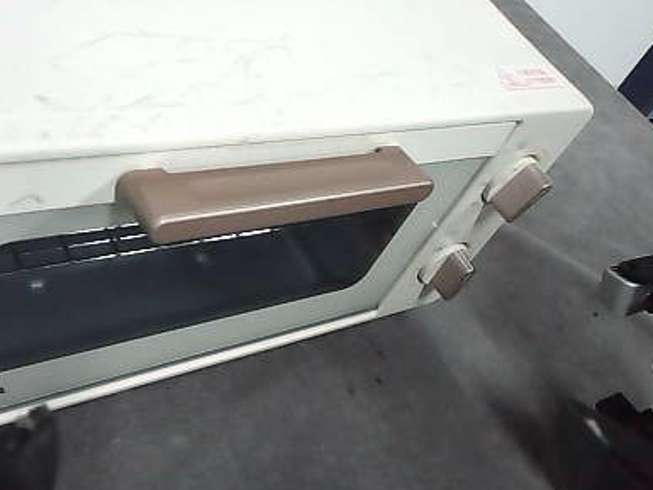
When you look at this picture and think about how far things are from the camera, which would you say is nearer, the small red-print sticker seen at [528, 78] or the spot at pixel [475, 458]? Of the small red-print sticker seen at [528, 78] and the spot at pixel [475, 458], the lower depth value goes to the small red-print sticker seen at [528, 78].
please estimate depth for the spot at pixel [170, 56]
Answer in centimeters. The camera depth at the spot at pixel [170, 56] is 28.7 centimetres.
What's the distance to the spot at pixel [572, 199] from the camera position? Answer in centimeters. The camera's distance to the spot at pixel [572, 199] comes out to 76.7 centimetres.
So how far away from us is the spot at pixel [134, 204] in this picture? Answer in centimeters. The spot at pixel [134, 204] appears at a camera distance of 25.5 centimetres.
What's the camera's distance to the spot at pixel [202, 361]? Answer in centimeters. The spot at pixel [202, 361] lies at roughly 42.8 centimetres from the camera.
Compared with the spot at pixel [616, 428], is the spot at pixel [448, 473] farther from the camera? Yes
